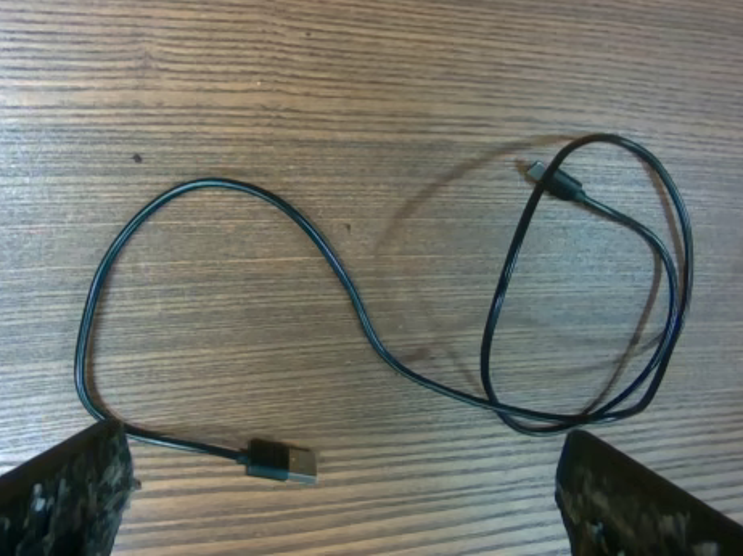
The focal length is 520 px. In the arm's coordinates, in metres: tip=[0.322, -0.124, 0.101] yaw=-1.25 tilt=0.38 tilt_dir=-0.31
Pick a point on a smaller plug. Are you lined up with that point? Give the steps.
Smaller plug: pixel (563, 187)
Going straight down, the gripper lands at: (283, 310)
Offset right in the image ≈ 0.120 m
Offset up in the image ≈ 0.048 m
Image right, in the arm's axes = (cos(yaw), sin(yaw)) = (cos(-1.25), sin(-1.25)) = (0.315, -0.949)
Image up, in the arm's axes = (-sin(yaw), cos(yaw)) = (0.949, 0.315)
Move = offset right × image right + offset up × image up = 0.120 × (0.315, -0.949) + 0.048 × (0.949, 0.315) = (0.083, -0.099) m
New position = tip + move = (0.322, -0.124) + (0.083, -0.099) = (0.405, -0.223) m
Length of the move = √(0.083² + (-0.099)²) = 0.129 m
Lined up (within 0.02 m)? 0.129 ≥ 0.02, so no
